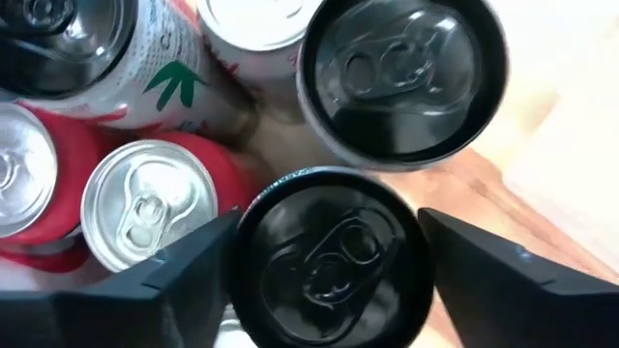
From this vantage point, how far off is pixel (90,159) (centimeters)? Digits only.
13.2
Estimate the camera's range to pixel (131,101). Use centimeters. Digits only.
10.4
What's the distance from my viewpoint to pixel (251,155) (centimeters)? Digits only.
24.4
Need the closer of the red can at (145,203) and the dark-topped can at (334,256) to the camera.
dark-topped can
